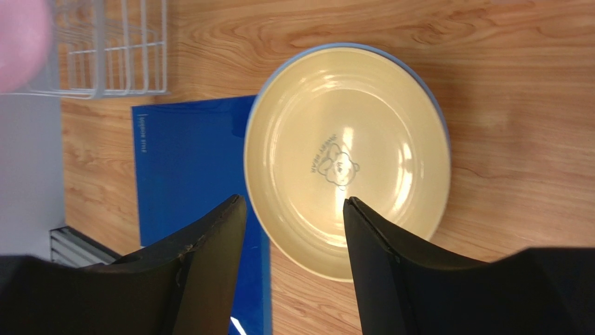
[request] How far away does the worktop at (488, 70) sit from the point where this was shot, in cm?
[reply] 23.0 centimeters
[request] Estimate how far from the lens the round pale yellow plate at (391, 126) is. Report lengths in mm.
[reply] 261 millimeters
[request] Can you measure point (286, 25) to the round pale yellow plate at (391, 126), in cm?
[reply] 15.9 centimeters
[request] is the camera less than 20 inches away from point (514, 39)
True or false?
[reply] True
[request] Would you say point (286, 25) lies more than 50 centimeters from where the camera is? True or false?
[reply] False
